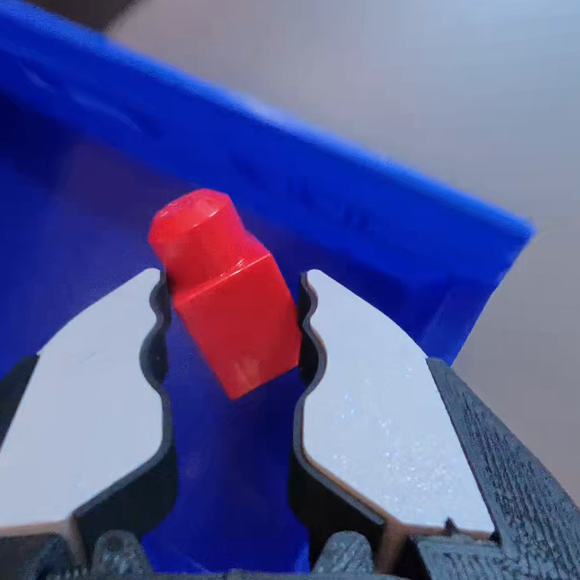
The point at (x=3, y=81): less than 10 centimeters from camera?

No

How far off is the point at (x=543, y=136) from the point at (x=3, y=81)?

26.7 centimeters

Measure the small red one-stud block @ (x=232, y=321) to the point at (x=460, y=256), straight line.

8.2 centimeters

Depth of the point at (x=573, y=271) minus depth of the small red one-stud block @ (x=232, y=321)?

9.5 centimeters

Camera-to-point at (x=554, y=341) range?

22.2 centimeters

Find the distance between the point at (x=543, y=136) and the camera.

22.4 centimeters

